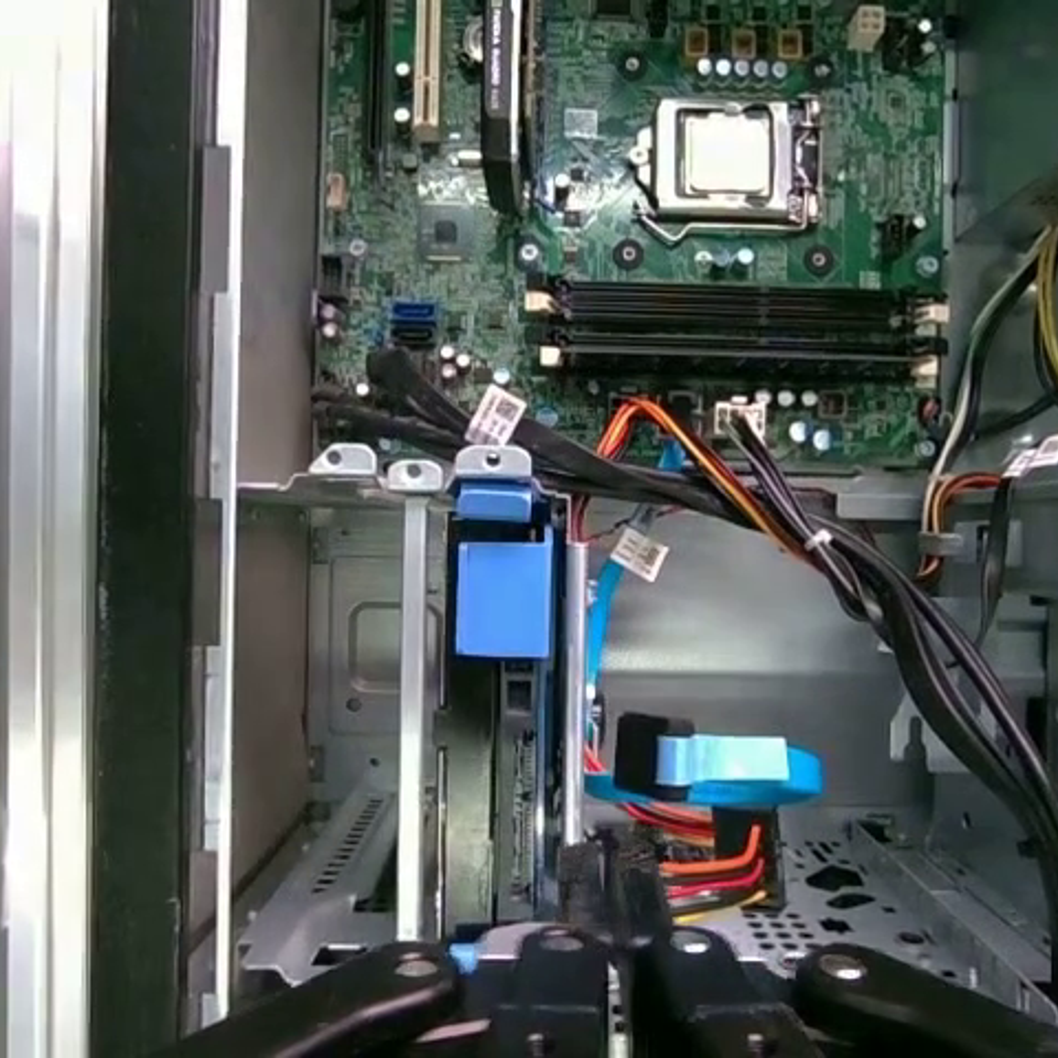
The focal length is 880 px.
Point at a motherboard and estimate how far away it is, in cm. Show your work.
Position in the image: (594, 199)
Endpoints: (322, 223), (941, 237)
Span in the image = sqrt((941 - 322)^2 + (237 - 223)^2) = 619 px
Real span: about 24.2 cm
Depth = focal length * real span / span in the image = 880 * 24.2 / 619 = 34.4 cm
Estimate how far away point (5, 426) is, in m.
0.35
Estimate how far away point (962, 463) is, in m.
0.35
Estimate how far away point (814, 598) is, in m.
0.36
